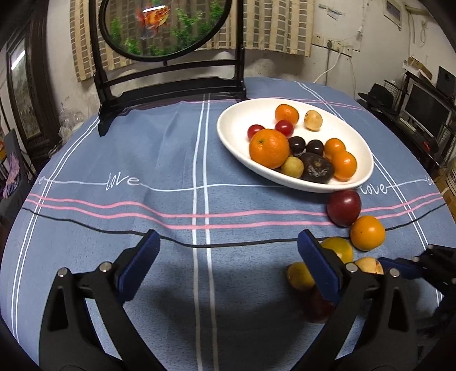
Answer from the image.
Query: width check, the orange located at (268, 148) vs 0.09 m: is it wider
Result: no
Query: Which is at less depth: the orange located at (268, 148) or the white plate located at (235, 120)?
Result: the orange
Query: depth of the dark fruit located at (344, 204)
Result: ~0.149 m
